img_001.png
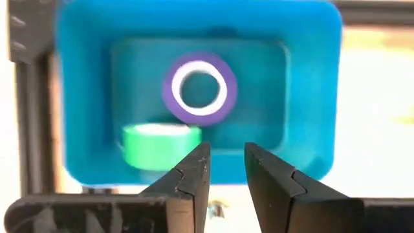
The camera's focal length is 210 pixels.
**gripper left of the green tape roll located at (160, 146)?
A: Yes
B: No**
B

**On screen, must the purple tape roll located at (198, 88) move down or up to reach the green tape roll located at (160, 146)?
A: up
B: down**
B

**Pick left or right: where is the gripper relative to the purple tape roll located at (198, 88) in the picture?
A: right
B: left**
A

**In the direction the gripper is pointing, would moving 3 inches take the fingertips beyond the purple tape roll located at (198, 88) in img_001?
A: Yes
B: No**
B

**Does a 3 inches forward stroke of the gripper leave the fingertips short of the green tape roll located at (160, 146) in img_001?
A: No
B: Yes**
A

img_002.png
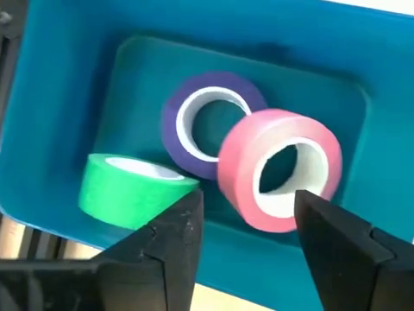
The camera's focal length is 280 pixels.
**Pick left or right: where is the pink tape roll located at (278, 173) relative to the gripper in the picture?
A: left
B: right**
B

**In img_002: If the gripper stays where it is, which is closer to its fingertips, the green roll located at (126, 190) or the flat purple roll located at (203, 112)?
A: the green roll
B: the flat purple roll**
A

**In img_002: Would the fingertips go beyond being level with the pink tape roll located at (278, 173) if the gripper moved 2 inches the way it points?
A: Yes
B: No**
B

